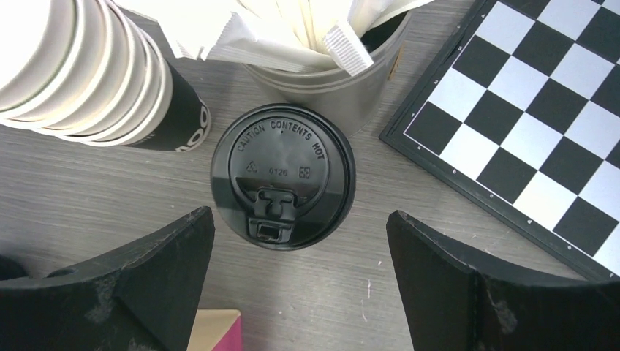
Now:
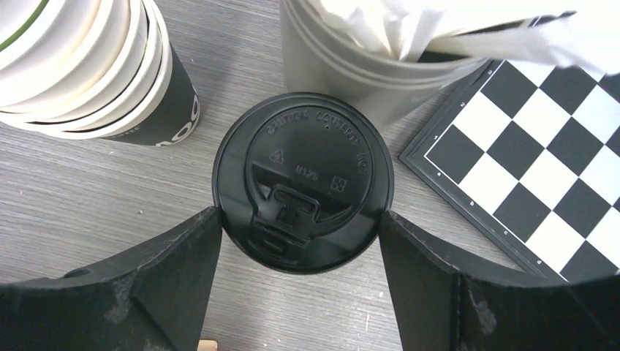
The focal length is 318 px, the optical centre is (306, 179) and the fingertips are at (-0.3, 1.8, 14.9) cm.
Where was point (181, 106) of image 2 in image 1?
[190, 116]
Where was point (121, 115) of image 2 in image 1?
[134, 126]
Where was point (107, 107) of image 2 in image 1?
[121, 121]
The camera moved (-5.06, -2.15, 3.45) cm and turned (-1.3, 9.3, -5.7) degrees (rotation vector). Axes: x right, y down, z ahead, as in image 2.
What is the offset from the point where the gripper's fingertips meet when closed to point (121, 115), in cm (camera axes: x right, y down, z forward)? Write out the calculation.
In image 1: (134, 126)
Lens distortion: small
With the camera's turn undone = (134, 126) rotated by (1.3, -9.3, 5.7) degrees = (67, 91)
Parallax in x = 67 − 121 = -54 px
Pixels from centre = 67 − 306 = -239 px
Depth = (focal length × move right − pixels from centre × move ahead) ÷ parallax = (318 × (-5.06) − (-239) × 3.45) ÷ (-54) = (-1609.08 − (-824.55)) ÷ (-54) = -784.53 ÷ (-54) = 14.5 cm
Right of the camera ≈ -8.6 cm
Down from the camera ≈ -2.9 cm
From the fingertips = (right, down, depth) − fingertips = (-8.6, -2.9, 14.5) − (-0.3, 1.8, 14.9) = (-8.3, -4.7, -0.4) cm
Is that point where the fingertips would close? no
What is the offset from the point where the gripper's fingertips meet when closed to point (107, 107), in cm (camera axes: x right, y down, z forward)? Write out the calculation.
In image 1: (121, 121)
Lens distortion: small
With the camera's turn undone = (121, 121) rotated by (1.3, -9.3, 5.7) degrees = (51, 83)
Parallax in x = 51 − 107 = -56 px
Pixels from centre = 51 − 306 = -255 px
Depth = (focal length × move right − pixels from centre × move ahead) ÷ parallax = (318 × (-5.06) − (-255) × 3.45) ÷ (-56) = (-1609.08 − (-879.75)) ÷ (-56) = -729.33 ÷ (-56) = 13.0 cm
Right of the camera ≈ -8.3 cm
Down from the camera ≈ -3.0 cm
From the fingertips = (right, down, depth) − fingertips = (-8.3, -3.0, 13.0) − (-0.3, 1.8, 14.9) = (-8.0, -4.8, -1.9) cm
Is that point where the fingertips would close? no
